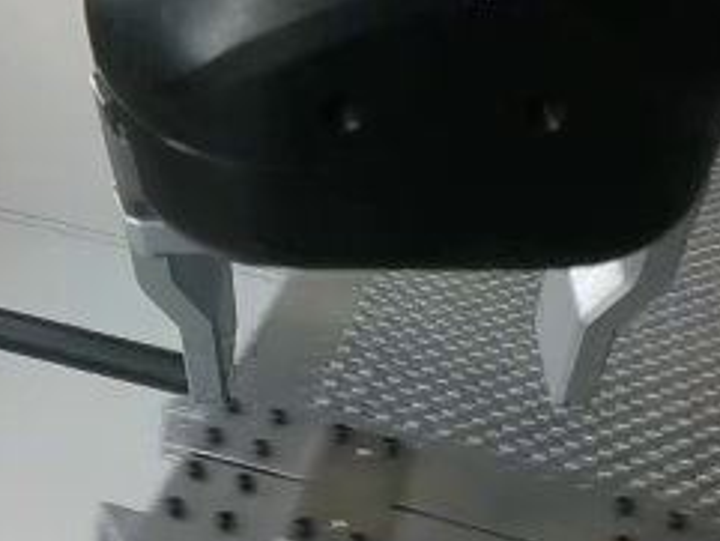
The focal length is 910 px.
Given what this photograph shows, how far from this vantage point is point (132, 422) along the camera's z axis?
157.1 cm

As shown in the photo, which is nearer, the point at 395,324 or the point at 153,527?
the point at 153,527

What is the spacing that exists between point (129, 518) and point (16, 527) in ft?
3.224

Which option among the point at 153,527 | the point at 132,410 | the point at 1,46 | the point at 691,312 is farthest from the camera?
the point at 1,46

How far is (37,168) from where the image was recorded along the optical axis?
186.6 cm

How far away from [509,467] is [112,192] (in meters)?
1.462

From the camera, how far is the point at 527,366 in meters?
0.634

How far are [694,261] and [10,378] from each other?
1265mm

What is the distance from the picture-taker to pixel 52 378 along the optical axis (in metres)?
1.645

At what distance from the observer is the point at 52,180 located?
6.134 feet

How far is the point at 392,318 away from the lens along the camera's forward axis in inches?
26.11

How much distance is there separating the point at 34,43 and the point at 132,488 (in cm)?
86.7

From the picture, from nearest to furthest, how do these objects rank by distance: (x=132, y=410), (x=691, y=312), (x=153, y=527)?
1. (x=153, y=527)
2. (x=691, y=312)
3. (x=132, y=410)

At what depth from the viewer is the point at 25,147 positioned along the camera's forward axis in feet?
6.065

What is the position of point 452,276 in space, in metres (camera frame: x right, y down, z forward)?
(0.073, 0.005, 0.722)

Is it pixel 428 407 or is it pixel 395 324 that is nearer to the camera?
pixel 428 407

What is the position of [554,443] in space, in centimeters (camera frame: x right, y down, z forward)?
(12.2, 10.9, 56.8)

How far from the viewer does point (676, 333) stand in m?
0.693

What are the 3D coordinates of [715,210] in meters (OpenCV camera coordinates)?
(0.336, -0.056, 0.882)

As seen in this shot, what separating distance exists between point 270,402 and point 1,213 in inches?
61.61

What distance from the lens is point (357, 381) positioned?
597mm

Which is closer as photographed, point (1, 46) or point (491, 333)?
point (491, 333)

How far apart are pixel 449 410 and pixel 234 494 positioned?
0.519ft
